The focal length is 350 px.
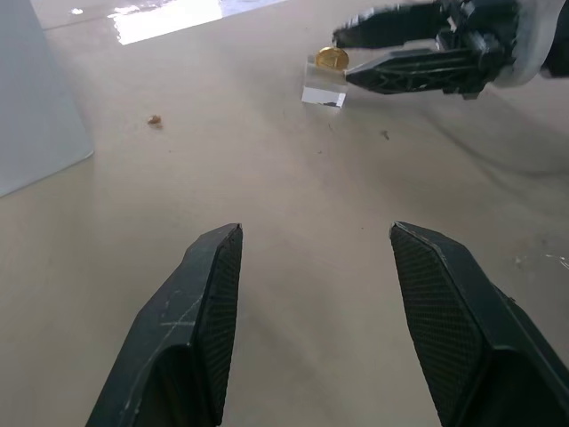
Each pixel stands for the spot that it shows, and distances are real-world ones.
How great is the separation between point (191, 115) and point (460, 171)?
0.538ft

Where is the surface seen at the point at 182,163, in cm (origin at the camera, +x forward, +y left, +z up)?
(18.8, 5.5, 2.7)

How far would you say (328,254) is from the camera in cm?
15.9

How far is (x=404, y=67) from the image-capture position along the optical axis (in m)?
0.205

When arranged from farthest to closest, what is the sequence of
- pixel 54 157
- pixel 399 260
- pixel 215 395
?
1. pixel 54 157
2. pixel 399 260
3. pixel 215 395

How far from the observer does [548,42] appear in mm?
194

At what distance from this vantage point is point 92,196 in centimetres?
16.8

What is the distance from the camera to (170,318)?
0.062 meters

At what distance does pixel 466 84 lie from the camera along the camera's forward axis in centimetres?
20.8

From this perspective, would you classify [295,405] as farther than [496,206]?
No

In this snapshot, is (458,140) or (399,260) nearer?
(399,260)

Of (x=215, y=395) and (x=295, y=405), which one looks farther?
(x=295, y=405)

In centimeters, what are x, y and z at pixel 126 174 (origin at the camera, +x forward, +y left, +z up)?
(17.8, 8.1, 2.0)

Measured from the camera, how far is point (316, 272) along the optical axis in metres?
0.149

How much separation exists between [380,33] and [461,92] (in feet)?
0.234

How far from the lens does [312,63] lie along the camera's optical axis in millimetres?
235

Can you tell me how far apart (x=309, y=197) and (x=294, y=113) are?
0.069m

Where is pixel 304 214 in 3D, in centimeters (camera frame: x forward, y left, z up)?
(17.7, -0.9, 0.0)

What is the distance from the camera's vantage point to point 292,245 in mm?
161

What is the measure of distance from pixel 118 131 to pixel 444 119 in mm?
204

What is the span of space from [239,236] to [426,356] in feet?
0.206

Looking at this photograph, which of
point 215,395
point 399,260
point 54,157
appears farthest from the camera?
point 54,157

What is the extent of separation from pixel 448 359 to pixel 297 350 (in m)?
0.065
